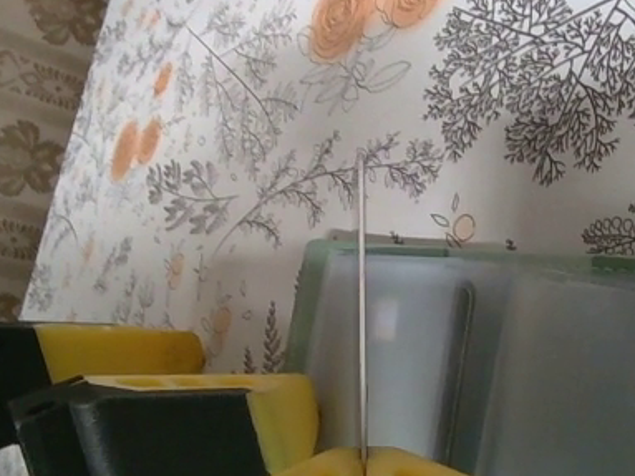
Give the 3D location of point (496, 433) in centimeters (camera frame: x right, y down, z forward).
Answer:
(3.8, 4.1, 13.4)

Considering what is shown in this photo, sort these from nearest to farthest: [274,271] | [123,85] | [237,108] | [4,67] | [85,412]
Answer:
[85,412] → [274,271] → [237,108] → [123,85] → [4,67]

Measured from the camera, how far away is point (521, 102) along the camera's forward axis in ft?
0.54

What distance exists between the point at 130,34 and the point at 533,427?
427 millimetres

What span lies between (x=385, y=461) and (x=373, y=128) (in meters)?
0.14

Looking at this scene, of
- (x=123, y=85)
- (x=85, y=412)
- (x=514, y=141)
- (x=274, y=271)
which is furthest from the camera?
(x=123, y=85)

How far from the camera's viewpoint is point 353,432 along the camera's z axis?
0.17 metres

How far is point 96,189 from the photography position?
0.44 m

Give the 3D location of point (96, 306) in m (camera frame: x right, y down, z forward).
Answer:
(-0.128, 0.040, 0.387)

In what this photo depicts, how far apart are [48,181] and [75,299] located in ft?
0.72

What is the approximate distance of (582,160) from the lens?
146 millimetres

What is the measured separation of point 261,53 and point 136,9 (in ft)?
0.74

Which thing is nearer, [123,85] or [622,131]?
[622,131]

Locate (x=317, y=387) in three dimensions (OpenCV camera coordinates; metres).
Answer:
(0.000, 0.042, 0.185)

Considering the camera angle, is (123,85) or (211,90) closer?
(211,90)

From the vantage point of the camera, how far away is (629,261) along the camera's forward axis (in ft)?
0.43

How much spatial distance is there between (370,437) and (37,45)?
54.1cm

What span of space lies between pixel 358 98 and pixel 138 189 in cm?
19.3

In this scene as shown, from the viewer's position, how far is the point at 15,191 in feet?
1.92

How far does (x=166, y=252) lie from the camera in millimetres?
324

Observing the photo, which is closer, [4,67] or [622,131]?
[622,131]

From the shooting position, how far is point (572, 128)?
150mm

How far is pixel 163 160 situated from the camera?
35.6 cm
